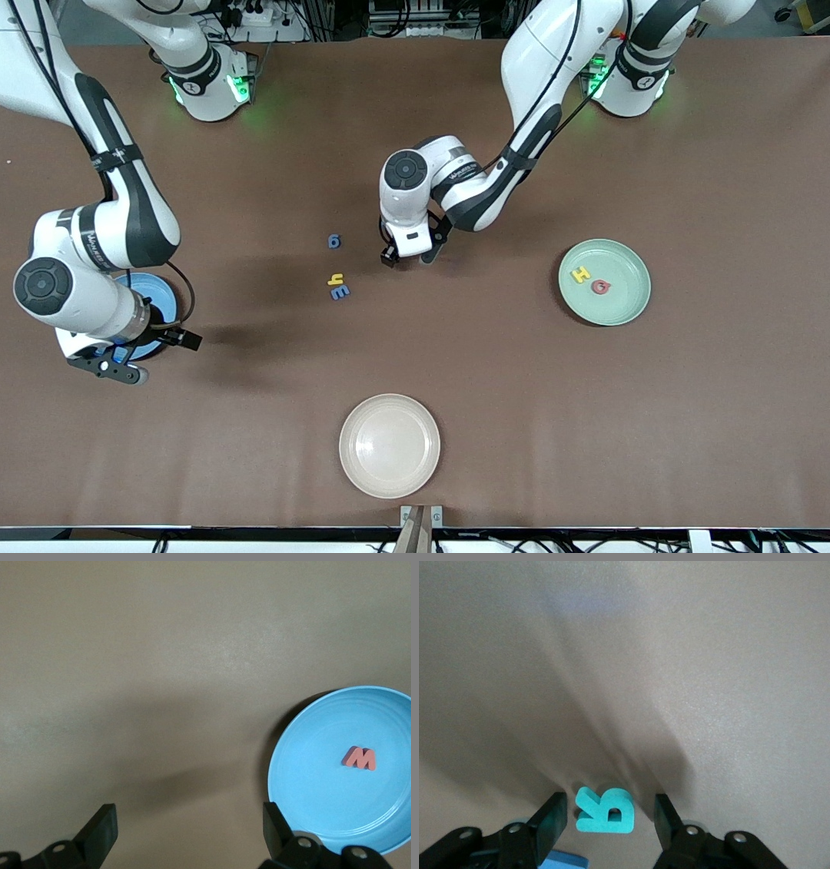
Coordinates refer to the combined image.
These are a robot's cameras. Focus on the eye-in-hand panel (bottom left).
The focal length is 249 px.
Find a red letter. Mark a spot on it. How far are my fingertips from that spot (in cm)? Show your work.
Where the fingertips would meet: at (190, 806), depth ≈ 16.4 cm
Red letter: at (360, 758), depth ≈ 27.5 cm
Forward = object depth - fingertip depth = 27.5 - 16.4 = 11.1 cm
Right of the fingertips ≈ 18.2 cm
Down from the fingertips ≈ -1.2 cm
Distance = sqrt(forward^2 + right^2 + down^2) = sqrt(11.1^2 + 18.2^2 + (-1.2)^2) = 21.4 cm
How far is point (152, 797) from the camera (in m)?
0.284
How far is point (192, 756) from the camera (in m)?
0.279
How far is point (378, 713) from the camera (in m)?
0.273
